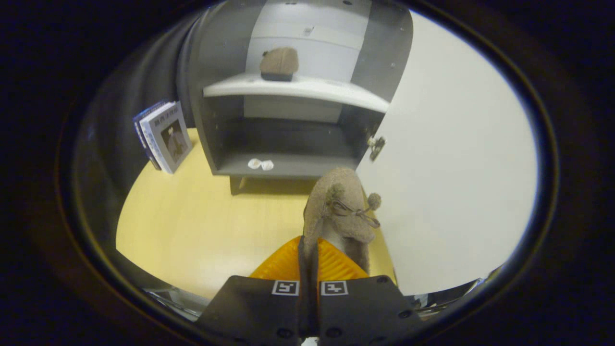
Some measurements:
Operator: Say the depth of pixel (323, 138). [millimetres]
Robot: 454 millimetres or so.
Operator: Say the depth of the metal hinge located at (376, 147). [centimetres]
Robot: Approximately 30 centimetres.
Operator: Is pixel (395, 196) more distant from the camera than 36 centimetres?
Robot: No
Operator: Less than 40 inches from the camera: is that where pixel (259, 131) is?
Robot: Yes
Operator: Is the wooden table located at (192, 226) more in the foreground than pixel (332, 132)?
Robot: Yes
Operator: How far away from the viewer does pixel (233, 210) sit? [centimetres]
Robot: 35 centimetres from the camera.
